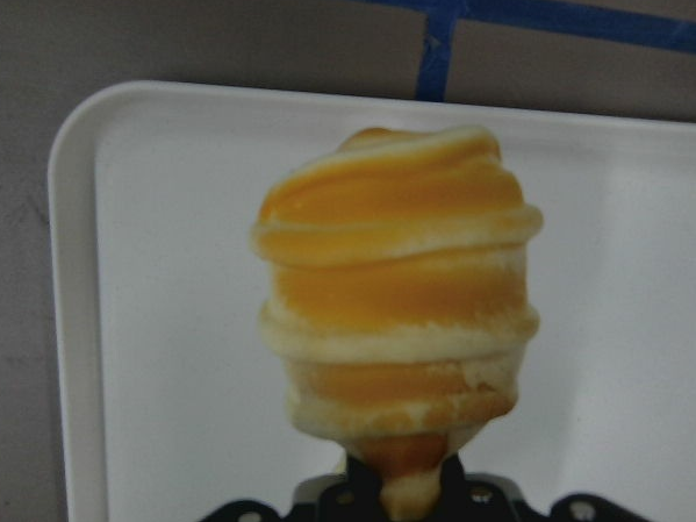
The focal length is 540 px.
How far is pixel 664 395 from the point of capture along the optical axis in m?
0.211

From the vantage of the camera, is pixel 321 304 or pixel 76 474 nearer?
pixel 321 304

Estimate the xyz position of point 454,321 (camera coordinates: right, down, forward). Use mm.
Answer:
(22, 12, 109)

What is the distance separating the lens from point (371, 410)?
4.30 inches

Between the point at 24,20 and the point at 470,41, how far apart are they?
0.148 metres

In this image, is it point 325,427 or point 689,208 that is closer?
point 325,427

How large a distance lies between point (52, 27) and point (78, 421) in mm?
139

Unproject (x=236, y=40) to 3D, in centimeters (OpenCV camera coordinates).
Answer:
(-3.7, -7.4, 18.1)

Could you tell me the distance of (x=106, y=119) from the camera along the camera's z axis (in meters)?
0.182

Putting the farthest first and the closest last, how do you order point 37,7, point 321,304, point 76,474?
1. point 76,474
2. point 37,7
3. point 321,304

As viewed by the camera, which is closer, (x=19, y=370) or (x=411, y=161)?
(x=411, y=161)

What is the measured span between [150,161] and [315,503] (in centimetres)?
12.9

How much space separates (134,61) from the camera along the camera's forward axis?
182 millimetres

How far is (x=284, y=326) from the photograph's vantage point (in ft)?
0.378

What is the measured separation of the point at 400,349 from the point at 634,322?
0.138 m

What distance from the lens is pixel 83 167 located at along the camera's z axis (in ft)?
0.609

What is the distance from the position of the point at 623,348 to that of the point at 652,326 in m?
0.014

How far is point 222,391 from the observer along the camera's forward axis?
0.209m

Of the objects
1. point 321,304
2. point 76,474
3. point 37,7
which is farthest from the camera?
point 76,474

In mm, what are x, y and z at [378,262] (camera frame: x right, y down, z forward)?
(6, 0, 108)

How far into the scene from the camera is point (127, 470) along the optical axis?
216 millimetres

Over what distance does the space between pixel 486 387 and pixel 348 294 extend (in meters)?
0.036

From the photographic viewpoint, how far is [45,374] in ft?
0.690
